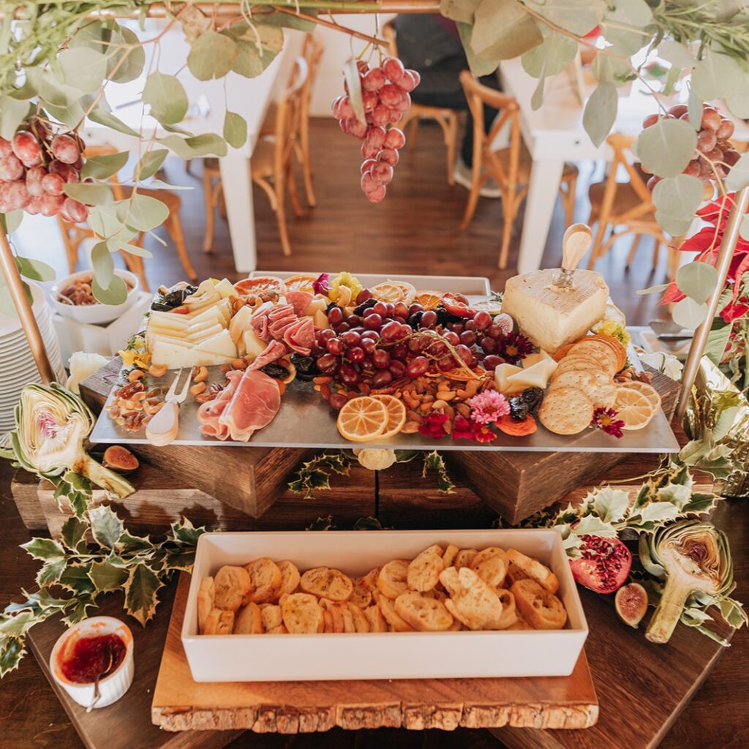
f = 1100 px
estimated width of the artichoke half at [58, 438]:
9 cm.
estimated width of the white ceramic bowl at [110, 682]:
8 cm.
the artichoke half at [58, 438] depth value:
113 cm.
